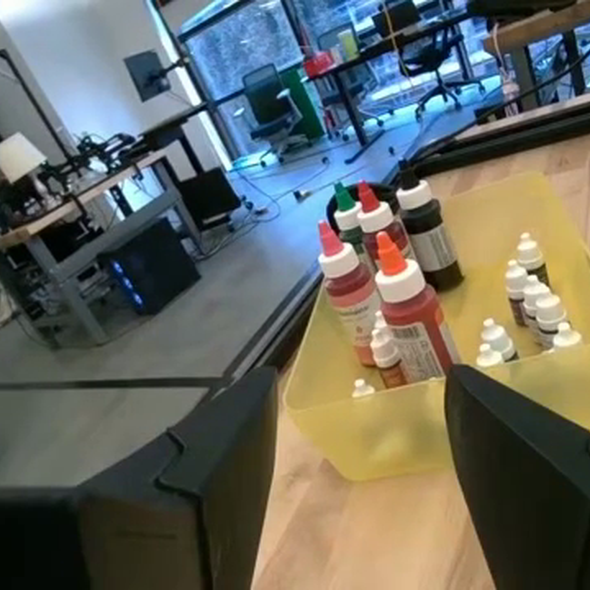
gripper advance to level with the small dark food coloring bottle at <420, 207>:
340mm
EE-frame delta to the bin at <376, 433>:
22mm right, 113mm down, 153mm forward
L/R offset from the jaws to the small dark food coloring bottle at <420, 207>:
74mm right
